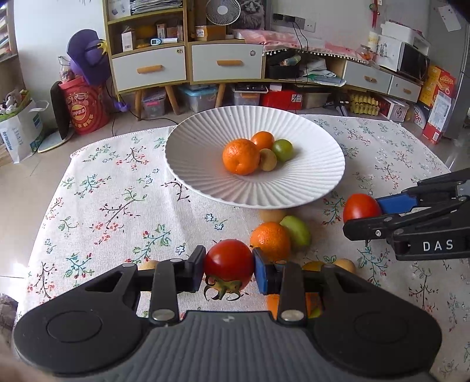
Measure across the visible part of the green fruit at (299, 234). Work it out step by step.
Physical size ≈ 3.2 cm
Opposite edges: (288, 215), (306, 246)
Size in pixels = √((306 − 288)² + (246 − 215)²) = 36 px
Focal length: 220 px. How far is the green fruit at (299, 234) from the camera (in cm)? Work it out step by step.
Distance = focal length × physical size ÷ size in pixels = 220 × 3.2 ÷ 36 = 19.6 cm
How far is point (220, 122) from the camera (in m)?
0.297
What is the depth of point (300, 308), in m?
0.064
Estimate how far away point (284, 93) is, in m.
1.090
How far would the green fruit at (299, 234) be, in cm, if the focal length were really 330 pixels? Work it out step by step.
Distance = focal length × physical size ÷ size in pixels = 330 × 3.2 ÷ 36 = 29.3 cm
